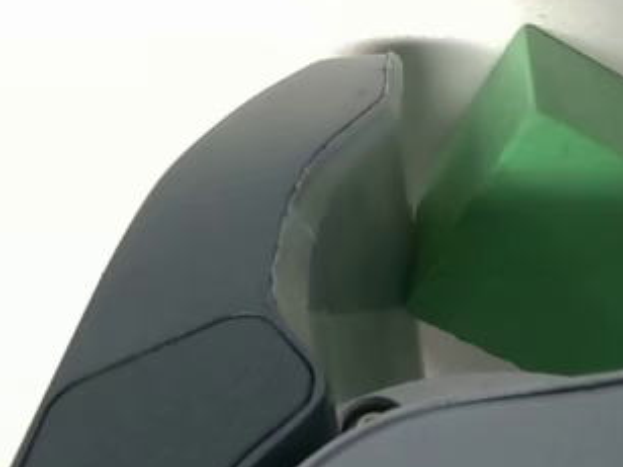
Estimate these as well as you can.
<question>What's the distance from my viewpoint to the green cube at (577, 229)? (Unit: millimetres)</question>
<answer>110 mm</answer>
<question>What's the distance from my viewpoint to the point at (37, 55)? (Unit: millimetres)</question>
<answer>165 mm</answer>
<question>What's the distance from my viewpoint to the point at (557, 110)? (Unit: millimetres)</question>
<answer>106 mm</answer>
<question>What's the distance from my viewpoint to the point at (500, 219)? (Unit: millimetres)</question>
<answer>112 mm</answer>
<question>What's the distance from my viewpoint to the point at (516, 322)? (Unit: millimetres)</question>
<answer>120 mm</answer>
